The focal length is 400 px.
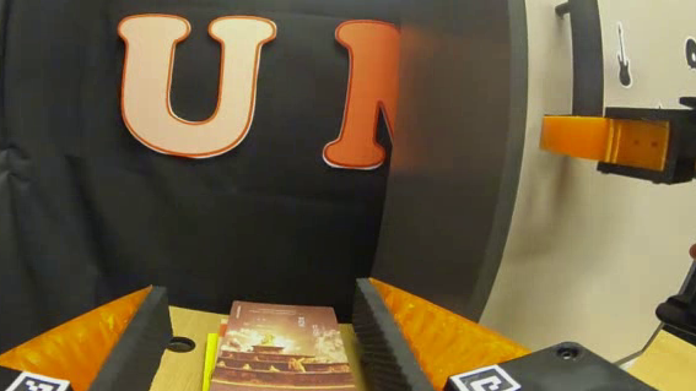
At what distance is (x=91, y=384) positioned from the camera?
7.1 cm

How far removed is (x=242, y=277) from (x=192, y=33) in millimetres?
442

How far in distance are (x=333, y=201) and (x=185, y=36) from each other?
14.11 inches

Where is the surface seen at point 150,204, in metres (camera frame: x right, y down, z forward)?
(-0.306, 0.026, 0.563)

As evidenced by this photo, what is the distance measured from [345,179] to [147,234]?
0.33 metres

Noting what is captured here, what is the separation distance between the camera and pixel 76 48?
486 millimetres

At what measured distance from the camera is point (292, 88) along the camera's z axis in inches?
20.97

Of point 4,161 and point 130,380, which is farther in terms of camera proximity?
point 4,161

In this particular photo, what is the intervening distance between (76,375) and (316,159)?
0.51 meters

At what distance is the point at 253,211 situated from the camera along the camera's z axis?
22.78 inches

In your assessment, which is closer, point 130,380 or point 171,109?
point 130,380

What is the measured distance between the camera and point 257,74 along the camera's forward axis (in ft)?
1.69

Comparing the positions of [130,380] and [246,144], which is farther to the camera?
[246,144]

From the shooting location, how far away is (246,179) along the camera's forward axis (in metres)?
0.56

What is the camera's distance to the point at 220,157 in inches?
21.25

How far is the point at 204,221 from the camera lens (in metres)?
0.57

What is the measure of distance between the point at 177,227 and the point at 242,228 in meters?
0.10

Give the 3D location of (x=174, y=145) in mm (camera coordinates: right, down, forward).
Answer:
(-253, -79, 532)

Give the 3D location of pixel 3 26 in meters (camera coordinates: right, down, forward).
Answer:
(-0.616, -0.321, 0.438)

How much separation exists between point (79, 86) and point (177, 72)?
0.19 meters

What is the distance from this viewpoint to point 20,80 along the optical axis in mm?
477
